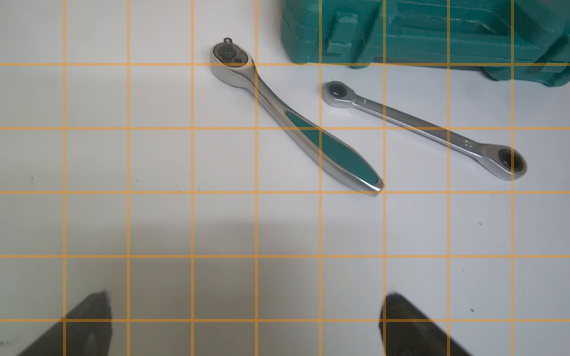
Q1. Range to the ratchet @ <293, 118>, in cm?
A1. 19.3 cm.

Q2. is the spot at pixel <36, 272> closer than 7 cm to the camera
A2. No.

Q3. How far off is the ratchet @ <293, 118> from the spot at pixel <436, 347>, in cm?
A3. 14.1 cm.

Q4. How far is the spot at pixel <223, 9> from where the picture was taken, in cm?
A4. 25.3 cm.

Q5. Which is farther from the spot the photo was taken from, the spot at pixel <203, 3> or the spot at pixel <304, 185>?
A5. The spot at pixel <203, 3>.

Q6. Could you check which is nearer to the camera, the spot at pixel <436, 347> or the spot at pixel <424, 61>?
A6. The spot at pixel <436, 347>.

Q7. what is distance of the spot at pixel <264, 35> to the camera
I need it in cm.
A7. 24.2 cm.

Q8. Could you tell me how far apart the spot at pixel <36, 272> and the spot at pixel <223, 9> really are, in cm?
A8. 24.3 cm.

